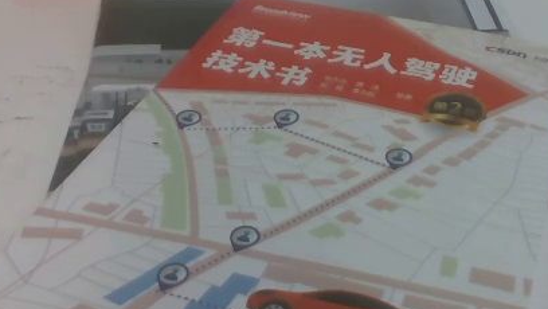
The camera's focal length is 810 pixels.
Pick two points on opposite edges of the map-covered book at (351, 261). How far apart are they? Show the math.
Real span ≈ 17.7 cm
Opposite edges: (45, 203), (529, 296)
Span in the image = sqrt((529 - 45)^2 + (296 - 203)^2) = 493 px
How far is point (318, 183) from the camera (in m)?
0.299
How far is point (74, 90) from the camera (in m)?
0.365
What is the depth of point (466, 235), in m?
0.281
